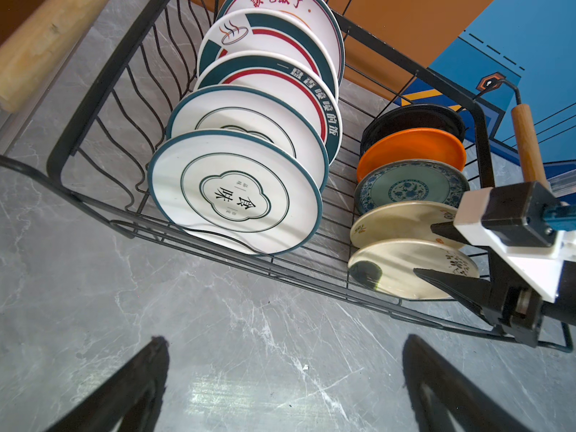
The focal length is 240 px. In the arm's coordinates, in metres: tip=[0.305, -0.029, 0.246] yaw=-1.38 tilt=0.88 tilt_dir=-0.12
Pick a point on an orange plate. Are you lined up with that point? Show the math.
Orange plate: at (421, 143)
Spot straight below the gripper: (218, 322)
Error right in the image ≈ 0.240 m
Error up in the image ≈ 0.212 m
Image right, in the arm's axes = (cos(yaw), sin(yaw)) = (cos(-1.38), sin(-1.38)) = (0.190, -0.982)
Image up, in the arm's axes = (-sin(yaw), cos(yaw)) = (0.982, 0.190)
Move = error right * image right + error up * image up = 0.240 * (0.190, -0.982) + 0.212 * (0.982, 0.190) = (0.254, -0.195) m
Target = tip + move = (0.305, -0.029) + (0.254, -0.195) = (0.559, -0.224) m
Length of the move = sqrt(0.254^2 + (-0.195)^2) = 0.320 m
Lined up (within 0.02 m)? 0.320 >= 0.02, so no
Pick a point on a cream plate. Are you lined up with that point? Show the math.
Cream plate: at (404, 219)
Spot straight below the gripper: (218, 322)
Error right in the image ≈ 0.211 m
Error up in the image ≈ 0.113 m
Image right, in the arm's axes = (cos(yaw), sin(yaw)) = (cos(-1.38), sin(-1.38)) = (0.190, -0.982)
Image up, in the arm's axes = (-sin(yaw), cos(yaw)) = (0.982, 0.190)
Move = error right * image right + error up * image up = 0.211 * (0.190, -0.982) + 0.113 * (0.982, 0.190) = (0.151, -0.186) m
Target = tip + move = (0.305, -0.029) + (0.151, -0.186) = (0.456, -0.215) m
Length of the move = sqrt(0.151^2 + (-0.186)^2) = 0.240 m
Lined up (within 0.02 m)? 0.240 >= 0.02, so no
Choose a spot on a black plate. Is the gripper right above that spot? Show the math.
Black plate: at (433, 116)
Spot straight below the gripper: (218, 322)
Error right in the image ≈ 0.256 m
Error up in the image ≈ 0.250 m
Image right, in the arm's axes = (cos(yaw), sin(yaw)) = (cos(-1.38), sin(-1.38)) = (0.190, -0.982)
Image up, in the arm's axes = (-sin(yaw), cos(yaw)) = (0.982, 0.190)
Move = error right * image right + error up * image up = 0.256 * (0.190, -0.982) + 0.250 * (0.982, 0.190) = (0.294, -0.204) m
Target = tip + move = (0.305, -0.029) + (0.294, -0.204) = (0.599, -0.233) m
Length of the move = sqrt(0.294^2 + (-0.204)^2) = 0.358 m
Lined up (within 0.02 m)? 0.358 >= 0.02, so no
